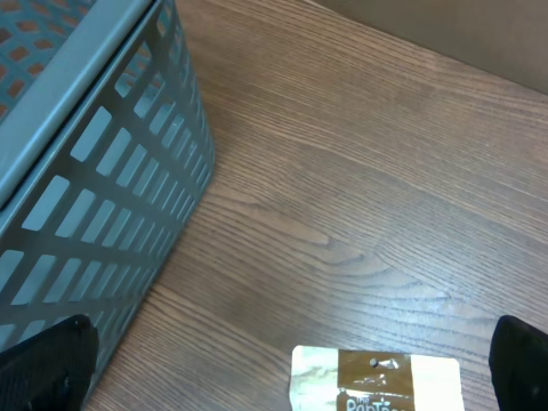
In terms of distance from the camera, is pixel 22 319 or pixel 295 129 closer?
pixel 22 319

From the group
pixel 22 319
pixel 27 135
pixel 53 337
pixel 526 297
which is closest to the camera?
pixel 53 337

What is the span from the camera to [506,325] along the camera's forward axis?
8.6cm

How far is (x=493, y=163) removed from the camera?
39.0 centimetres

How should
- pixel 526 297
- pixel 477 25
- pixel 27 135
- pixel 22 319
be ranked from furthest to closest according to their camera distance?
pixel 477 25 → pixel 526 297 → pixel 22 319 → pixel 27 135

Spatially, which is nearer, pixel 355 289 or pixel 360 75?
pixel 355 289

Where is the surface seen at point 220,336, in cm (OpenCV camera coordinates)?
(-5.2, 13.0, 37.0)

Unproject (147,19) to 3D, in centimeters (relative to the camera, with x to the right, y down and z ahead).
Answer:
(-5.3, -7.8, 15.7)

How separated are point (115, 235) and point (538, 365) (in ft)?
0.748

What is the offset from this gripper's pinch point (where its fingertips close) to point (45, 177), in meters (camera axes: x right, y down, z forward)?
(-0.087, -0.044, 0.043)

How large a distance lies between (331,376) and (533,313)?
0.681 feet

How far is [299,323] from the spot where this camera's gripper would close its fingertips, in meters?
0.284

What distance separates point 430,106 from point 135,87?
0.341 metres

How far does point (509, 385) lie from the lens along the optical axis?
0.081m

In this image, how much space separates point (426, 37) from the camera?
425mm

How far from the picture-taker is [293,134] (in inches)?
16.48

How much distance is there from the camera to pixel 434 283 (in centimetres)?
36.4

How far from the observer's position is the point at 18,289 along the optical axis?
165 millimetres

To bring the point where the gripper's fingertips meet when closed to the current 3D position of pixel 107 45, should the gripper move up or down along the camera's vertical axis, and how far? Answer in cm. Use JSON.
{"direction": "up", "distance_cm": 9.3}

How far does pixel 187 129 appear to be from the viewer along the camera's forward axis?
0.280 meters

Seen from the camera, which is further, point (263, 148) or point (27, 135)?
point (263, 148)

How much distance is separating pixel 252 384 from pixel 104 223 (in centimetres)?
22.7

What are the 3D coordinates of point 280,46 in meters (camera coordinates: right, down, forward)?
(0.008, -0.193, 0.449)

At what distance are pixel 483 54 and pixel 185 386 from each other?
1.557ft

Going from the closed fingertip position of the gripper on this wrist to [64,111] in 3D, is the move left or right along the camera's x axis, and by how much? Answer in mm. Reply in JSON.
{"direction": "left", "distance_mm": 76}

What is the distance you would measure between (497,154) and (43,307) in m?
0.427

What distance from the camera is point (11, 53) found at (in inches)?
14.76
